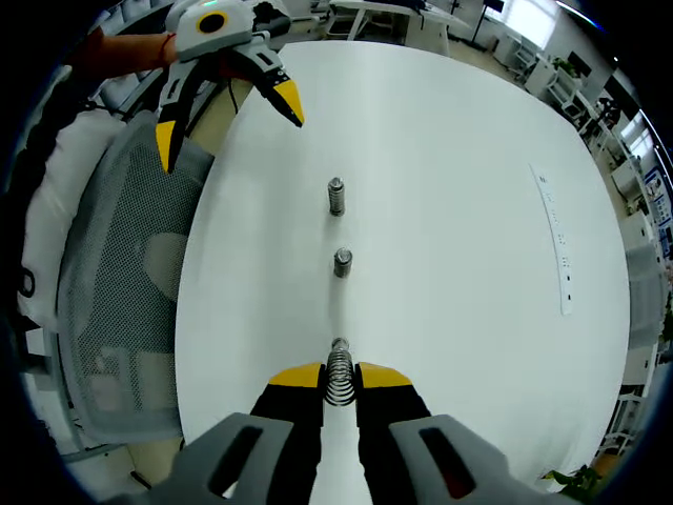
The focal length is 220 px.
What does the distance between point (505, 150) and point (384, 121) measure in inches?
9.65

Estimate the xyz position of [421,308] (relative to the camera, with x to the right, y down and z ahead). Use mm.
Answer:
(89, 53, 230)

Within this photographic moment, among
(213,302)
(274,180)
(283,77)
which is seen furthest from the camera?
(274,180)

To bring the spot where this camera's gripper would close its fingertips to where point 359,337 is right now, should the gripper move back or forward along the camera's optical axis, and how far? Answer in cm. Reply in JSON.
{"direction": "forward", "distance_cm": 9.8}

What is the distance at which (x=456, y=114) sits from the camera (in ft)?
1.044

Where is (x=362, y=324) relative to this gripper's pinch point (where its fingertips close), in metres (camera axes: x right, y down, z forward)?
(0.019, 0.005, 0.101)

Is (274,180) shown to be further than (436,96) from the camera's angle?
No

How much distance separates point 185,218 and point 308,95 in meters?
0.306

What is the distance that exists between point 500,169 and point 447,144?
106mm

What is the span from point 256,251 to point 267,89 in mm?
180

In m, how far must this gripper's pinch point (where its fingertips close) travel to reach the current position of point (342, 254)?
0.090

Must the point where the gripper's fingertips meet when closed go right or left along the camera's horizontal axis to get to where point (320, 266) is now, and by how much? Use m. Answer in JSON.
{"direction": "left", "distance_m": 0.026}

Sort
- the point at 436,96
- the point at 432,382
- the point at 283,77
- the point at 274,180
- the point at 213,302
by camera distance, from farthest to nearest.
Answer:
the point at 436,96
the point at 274,180
the point at 213,302
the point at 432,382
the point at 283,77

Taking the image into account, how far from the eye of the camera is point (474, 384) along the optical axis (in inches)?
8.02

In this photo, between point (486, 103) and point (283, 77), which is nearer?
point (283, 77)

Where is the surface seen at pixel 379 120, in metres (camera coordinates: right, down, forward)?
(0.062, -0.227, 0.303)

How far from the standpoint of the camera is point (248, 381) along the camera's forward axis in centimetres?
20.9

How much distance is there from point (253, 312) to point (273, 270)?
0.173ft

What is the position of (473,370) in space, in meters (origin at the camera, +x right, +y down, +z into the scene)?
(0.161, 0.133, 0.209)

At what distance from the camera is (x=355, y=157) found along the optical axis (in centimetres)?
28.1

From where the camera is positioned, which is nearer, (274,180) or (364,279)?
(364,279)

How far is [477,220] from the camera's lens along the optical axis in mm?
258

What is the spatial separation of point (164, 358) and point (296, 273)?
23.9cm

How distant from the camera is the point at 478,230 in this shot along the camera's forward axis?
0.254 metres

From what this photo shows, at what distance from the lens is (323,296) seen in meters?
0.234

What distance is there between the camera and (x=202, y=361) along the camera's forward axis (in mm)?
212

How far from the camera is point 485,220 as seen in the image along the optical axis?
0.258m
